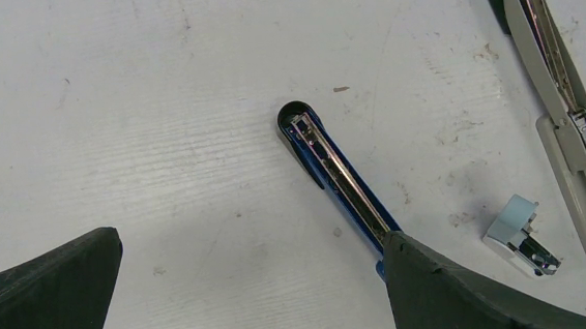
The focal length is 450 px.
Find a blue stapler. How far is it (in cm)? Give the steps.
Position in the image: (336, 177)
Edge pixels: (322, 188), (351, 167)
Size in pixels = sqrt((351 - 322)^2 + (188 - 167)^2) = 36 px
Real size ≈ 2.6 cm
Distance from the camera = focal length * real size / size in pixels = 450 * 2.6 / 36 = 32.5 cm
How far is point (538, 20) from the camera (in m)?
0.33
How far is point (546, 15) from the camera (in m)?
0.33
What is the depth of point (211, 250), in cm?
33.6
